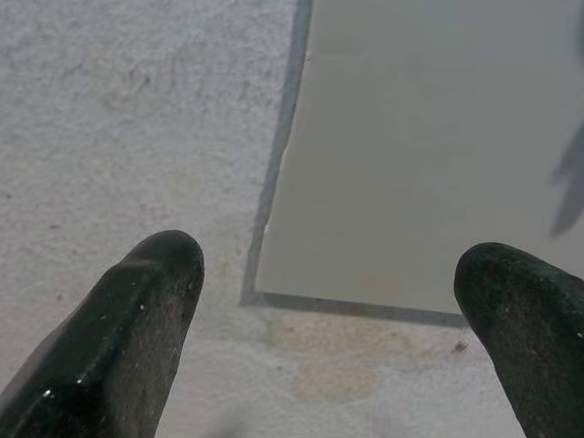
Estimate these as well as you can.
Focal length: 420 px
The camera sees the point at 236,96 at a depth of 12.8 centimeters.
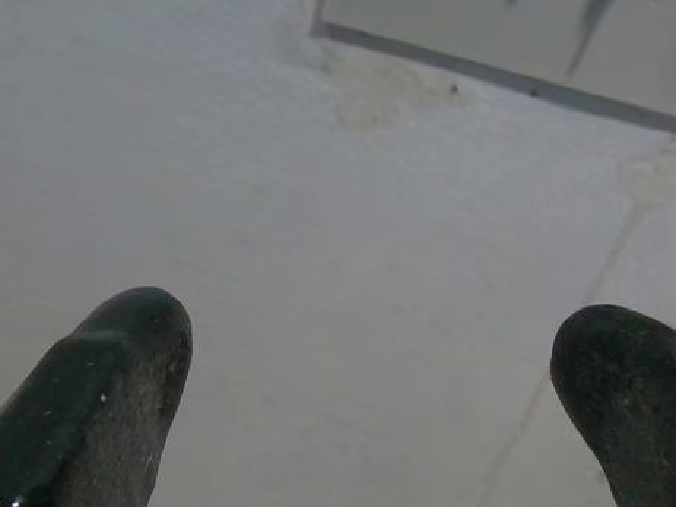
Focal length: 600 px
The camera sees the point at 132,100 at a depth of 34.9 centimeters.
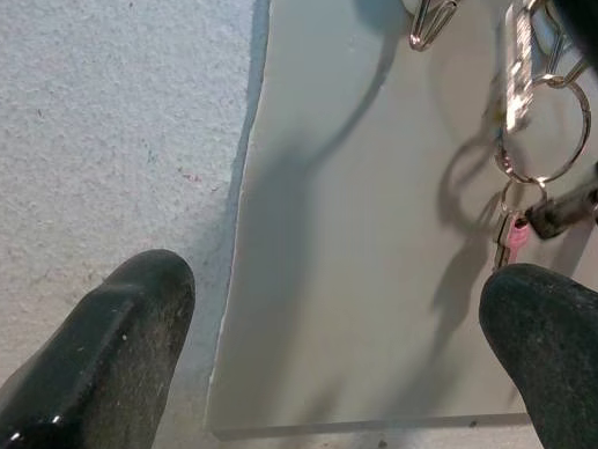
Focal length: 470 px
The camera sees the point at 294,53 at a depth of 16.0 centimeters.
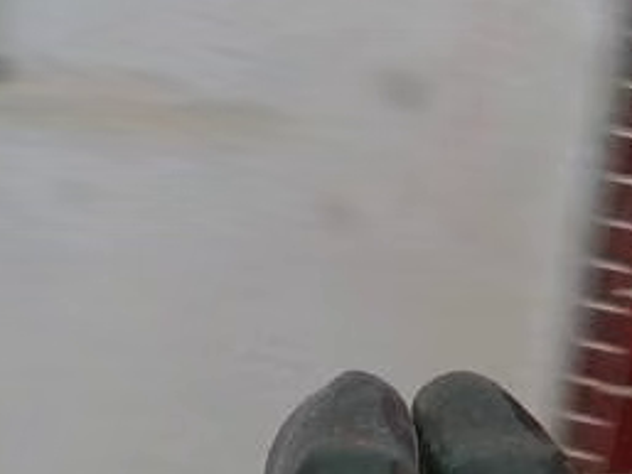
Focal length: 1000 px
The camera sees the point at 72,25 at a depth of 46.3 centimeters.
